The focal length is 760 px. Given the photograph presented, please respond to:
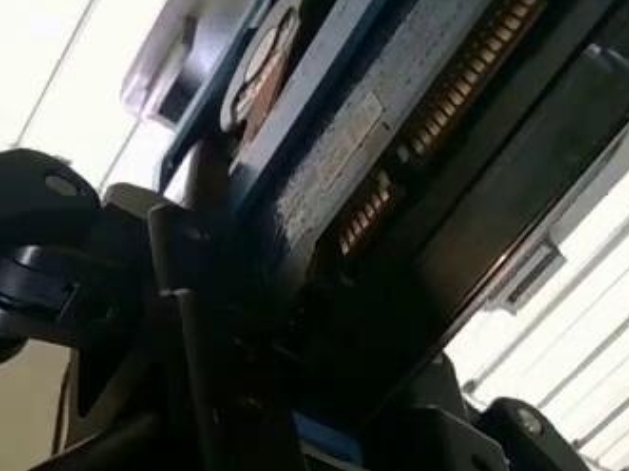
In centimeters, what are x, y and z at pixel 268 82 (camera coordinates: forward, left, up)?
(15.7, 1.0, 3.2)

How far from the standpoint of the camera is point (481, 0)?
0.099m

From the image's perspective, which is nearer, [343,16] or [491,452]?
[491,452]

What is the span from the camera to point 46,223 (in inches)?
3.97

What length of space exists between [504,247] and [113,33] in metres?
0.238

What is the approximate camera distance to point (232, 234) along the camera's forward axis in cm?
13.4

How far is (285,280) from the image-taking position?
11.4cm

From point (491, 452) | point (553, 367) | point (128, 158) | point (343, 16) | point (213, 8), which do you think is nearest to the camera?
point (491, 452)

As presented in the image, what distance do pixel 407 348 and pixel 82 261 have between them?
0.048 m

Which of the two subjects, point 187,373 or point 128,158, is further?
point 128,158

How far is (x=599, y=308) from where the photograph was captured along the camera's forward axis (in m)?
0.384

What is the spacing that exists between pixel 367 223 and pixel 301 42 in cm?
6.2

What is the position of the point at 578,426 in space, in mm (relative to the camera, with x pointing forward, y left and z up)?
(423, -143, -104)

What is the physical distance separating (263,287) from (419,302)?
25 millimetres

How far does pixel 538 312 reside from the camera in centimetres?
38.2

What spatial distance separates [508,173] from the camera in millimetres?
100

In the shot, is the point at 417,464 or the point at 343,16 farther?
the point at 343,16

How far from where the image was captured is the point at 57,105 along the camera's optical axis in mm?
311

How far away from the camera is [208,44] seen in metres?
0.294

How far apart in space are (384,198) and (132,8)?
0.731 feet

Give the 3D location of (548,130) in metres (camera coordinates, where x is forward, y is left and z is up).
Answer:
(0.098, -0.029, 0.013)

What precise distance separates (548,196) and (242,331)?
43 millimetres

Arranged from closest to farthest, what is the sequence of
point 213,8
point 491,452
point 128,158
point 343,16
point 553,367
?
point 491,452 < point 343,16 < point 213,8 < point 128,158 < point 553,367
